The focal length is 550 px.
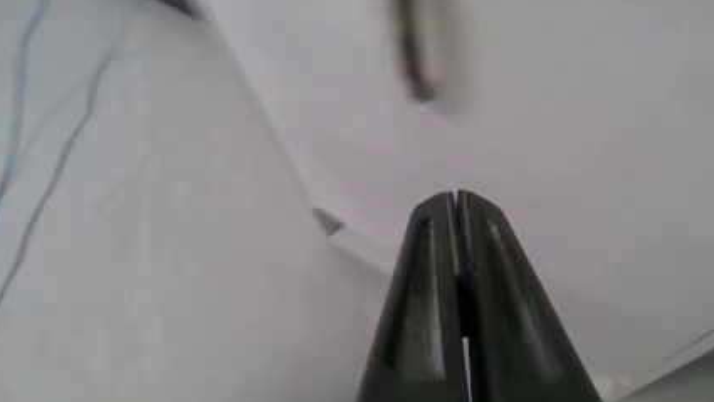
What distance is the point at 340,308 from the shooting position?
3.208 ft

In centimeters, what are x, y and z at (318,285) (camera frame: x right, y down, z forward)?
(-6.7, 15.3, 100.4)

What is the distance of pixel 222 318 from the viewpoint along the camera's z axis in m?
1.037

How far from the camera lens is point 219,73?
4.166ft

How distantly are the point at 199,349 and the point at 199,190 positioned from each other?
12.55 inches

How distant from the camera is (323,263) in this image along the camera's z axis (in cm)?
101.7

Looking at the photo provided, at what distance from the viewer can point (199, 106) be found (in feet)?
4.122

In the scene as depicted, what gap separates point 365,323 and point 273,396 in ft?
0.669

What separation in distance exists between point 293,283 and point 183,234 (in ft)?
0.850

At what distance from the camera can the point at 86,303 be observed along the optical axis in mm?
1123

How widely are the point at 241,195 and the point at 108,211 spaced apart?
29.3 cm

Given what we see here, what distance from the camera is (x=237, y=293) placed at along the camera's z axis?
1.042m

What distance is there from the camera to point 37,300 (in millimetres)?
1151

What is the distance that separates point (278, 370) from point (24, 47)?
3.549 feet

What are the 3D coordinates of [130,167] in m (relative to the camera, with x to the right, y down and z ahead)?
(-0.474, -0.068, 1.229)

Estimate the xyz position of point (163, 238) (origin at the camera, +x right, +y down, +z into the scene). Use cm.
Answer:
(-37.8, 7.6, 113.5)

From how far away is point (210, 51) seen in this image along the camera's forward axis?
4.264ft

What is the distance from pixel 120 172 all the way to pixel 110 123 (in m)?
0.140
